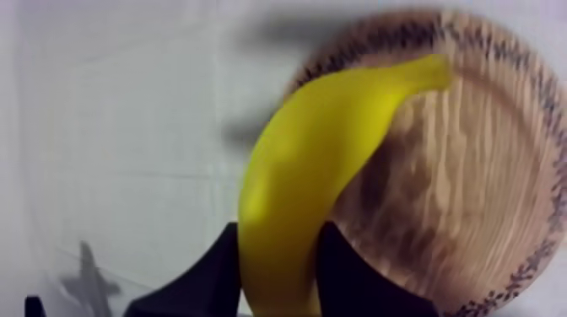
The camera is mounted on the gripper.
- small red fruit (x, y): No small red fruit in view.
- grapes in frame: No.
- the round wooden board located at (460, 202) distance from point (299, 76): 18.8 cm.
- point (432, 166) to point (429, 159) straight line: 0.7 cm.
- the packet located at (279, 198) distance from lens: Not visible.
